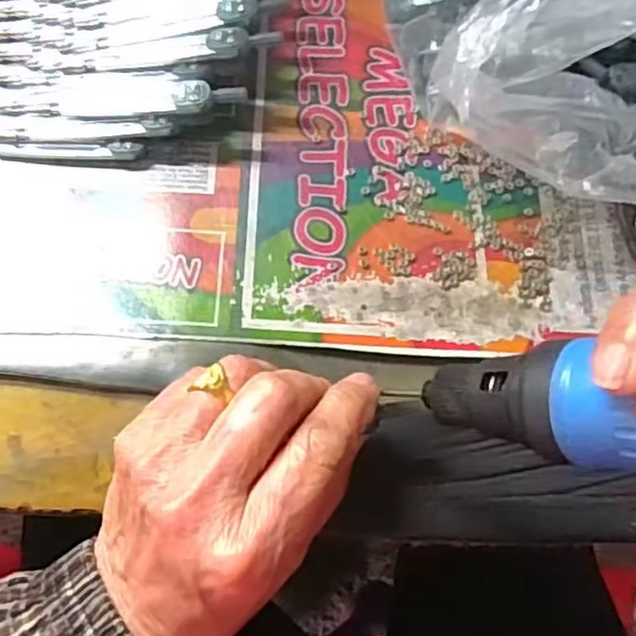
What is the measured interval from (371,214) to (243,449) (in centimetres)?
15.0

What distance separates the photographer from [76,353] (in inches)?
10.57

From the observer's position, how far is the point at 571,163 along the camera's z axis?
0.960 ft

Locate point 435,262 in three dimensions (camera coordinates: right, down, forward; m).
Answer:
(0.051, -0.025, 0.303)

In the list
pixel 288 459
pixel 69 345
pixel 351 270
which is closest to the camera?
pixel 288 459

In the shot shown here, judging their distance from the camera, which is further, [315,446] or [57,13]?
[57,13]

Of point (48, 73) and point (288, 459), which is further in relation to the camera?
point (48, 73)

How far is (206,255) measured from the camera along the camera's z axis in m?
0.295

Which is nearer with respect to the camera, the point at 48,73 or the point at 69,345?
the point at 69,345

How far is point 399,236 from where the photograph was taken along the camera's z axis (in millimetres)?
306

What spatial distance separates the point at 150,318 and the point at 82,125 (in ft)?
0.332

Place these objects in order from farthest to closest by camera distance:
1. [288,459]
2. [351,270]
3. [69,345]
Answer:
[351,270], [69,345], [288,459]

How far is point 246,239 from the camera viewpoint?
30.0 cm

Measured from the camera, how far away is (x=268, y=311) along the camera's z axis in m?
0.286

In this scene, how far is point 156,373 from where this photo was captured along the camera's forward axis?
269mm

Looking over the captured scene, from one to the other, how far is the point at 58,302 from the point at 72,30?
0.451 ft

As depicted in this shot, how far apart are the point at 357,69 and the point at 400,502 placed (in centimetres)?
21.5

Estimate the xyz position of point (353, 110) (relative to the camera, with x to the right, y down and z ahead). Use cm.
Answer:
(1.5, -10.3, 33.0)

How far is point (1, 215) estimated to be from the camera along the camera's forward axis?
0.298 m

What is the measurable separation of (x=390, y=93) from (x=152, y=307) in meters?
0.162

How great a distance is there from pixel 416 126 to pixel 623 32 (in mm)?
93

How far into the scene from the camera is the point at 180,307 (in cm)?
28.4

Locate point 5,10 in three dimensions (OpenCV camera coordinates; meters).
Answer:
(-0.164, -0.160, 0.326)
